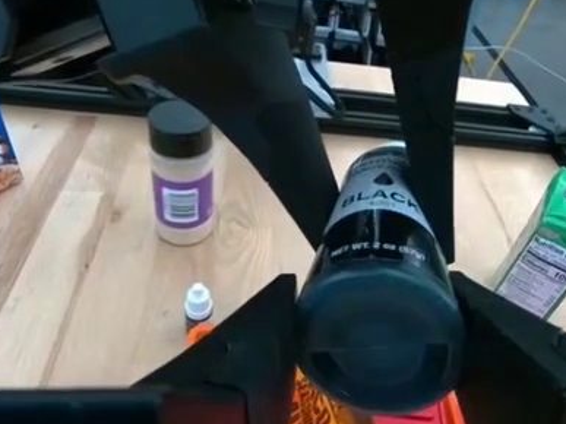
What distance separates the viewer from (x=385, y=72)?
2.168 ft

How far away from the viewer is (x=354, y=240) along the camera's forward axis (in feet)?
0.32

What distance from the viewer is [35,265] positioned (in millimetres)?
374

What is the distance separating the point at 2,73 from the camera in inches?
4.72

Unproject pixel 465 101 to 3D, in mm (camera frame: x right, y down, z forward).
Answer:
(238, -143, 597)

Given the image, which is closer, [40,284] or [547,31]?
[40,284]

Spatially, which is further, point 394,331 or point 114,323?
point 114,323

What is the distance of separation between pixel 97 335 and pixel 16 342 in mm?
49

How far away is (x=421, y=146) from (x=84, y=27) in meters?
0.09

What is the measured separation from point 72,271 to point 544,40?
359.3cm

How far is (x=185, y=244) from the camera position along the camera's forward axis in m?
0.40

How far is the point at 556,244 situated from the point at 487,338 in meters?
0.26

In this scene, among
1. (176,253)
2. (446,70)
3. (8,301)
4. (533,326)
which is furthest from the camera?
(176,253)

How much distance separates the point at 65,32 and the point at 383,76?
57.8cm

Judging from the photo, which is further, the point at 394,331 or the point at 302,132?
the point at 302,132

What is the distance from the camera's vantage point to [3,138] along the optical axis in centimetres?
40.3

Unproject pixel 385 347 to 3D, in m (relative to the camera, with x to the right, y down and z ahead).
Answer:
(0.019, 0.025, 0.088)

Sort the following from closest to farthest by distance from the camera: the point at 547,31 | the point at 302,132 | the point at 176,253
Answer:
the point at 302,132
the point at 176,253
the point at 547,31

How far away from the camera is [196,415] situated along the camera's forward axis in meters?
0.04

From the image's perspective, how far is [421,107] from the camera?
0.360 feet

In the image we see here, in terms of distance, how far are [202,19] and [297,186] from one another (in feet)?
0.16

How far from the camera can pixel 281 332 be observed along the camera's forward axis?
8.0 centimetres

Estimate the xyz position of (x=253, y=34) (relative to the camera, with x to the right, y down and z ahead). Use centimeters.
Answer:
(-0.7, -4.7, 12.6)
